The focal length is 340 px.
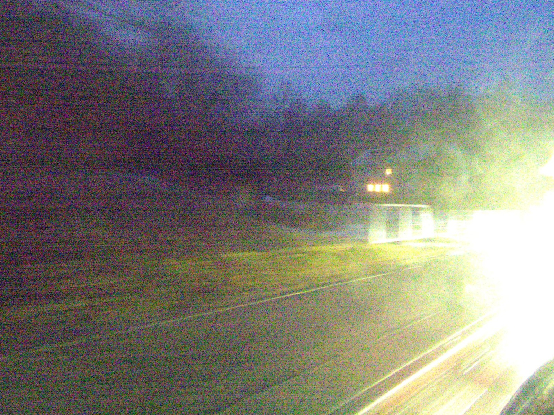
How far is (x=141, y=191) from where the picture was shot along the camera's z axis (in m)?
11.7

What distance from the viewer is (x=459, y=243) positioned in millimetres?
10734

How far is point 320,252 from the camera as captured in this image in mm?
7008

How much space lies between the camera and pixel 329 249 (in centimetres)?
745

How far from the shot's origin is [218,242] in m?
6.38

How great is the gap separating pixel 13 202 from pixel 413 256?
8.34 m

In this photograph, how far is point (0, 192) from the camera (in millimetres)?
5537

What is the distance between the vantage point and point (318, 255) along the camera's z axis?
679cm

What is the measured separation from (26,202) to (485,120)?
85801mm

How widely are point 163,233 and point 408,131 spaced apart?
28.2 m

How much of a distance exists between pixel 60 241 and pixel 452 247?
9.80 m

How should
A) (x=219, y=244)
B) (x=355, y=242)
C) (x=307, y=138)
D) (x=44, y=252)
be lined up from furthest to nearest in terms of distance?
1. (x=307, y=138)
2. (x=355, y=242)
3. (x=219, y=244)
4. (x=44, y=252)

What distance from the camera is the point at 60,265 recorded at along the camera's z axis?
14.7 feet

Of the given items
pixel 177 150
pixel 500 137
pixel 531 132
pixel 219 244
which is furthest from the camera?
pixel 500 137

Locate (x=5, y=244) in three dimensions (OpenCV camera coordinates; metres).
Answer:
(-4.01, 0.52, 4.96)

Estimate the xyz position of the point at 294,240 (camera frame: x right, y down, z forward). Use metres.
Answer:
(0.42, 0.76, 8.36)

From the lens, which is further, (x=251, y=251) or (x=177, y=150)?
(x=177, y=150)

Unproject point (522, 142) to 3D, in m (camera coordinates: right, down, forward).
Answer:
(46.67, -11.97, 66.76)

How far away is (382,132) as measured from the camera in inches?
1199

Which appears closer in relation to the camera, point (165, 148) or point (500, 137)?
point (165, 148)

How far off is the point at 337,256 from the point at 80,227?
199 inches

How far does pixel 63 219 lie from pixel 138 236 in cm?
134

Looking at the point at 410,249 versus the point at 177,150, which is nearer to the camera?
the point at 410,249
